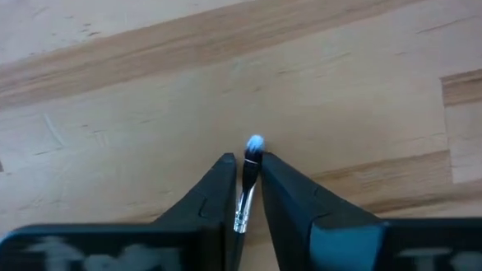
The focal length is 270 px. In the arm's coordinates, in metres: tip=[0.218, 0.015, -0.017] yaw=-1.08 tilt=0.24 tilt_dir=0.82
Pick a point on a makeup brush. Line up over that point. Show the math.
Makeup brush: pixel (255, 148)
Going straight down, the gripper lands at: (252, 165)
Gap right in the picture ≈ 0.001 m
Gap up in the picture ≈ 0.008 m
Picture right, in the arm's axes = (cos(yaw), sin(yaw)) = (cos(-1.08), sin(-1.08)) = (0.471, -0.882)
Picture up, in the arm's axes = (-sin(yaw), cos(yaw)) = (0.882, 0.471)
Move = gap right × picture right + gap up × picture up = 0.001 × (0.471, -0.882) + 0.008 × (0.882, 0.471) = (0.008, 0.003) m
Goal = tip + move = (0.218, 0.015) + (0.008, 0.003) = (0.226, 0.018) m
Length of the move = √(0.008² + 0.003²) = 0.009 m
Lined up already (within 0.02 m)? 0.009 < 0.02, so yes
